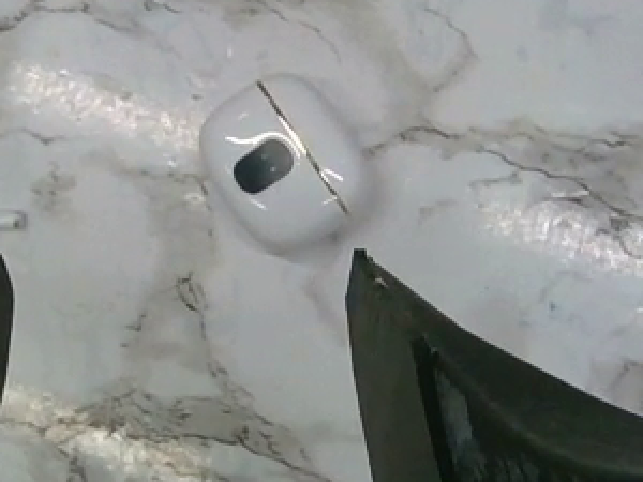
Input: Looking at the white charging case at (283, 163), how wide is it in inches? Leave out the unit.
Output: 2.1
